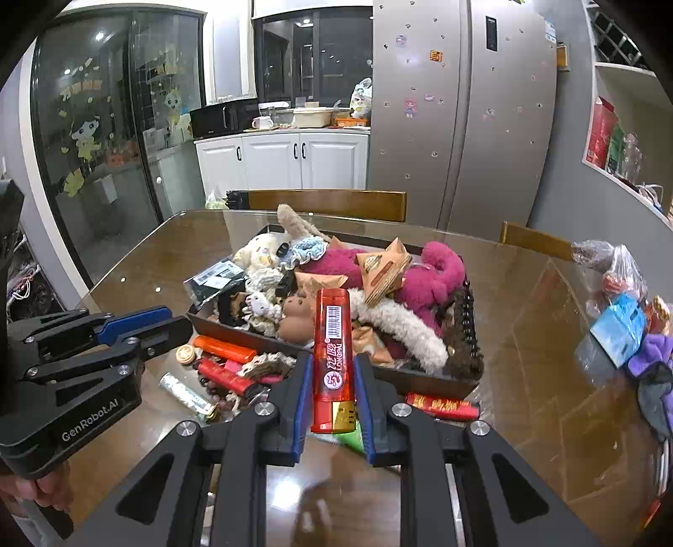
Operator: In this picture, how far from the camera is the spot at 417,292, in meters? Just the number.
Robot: 0.253
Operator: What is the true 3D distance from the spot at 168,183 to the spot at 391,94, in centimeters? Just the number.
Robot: 177.0
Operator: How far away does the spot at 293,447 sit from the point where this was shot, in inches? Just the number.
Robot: 2.7
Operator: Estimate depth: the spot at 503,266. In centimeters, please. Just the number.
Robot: 40.1
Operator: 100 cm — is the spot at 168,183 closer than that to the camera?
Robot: no
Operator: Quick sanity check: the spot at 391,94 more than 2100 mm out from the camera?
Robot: no
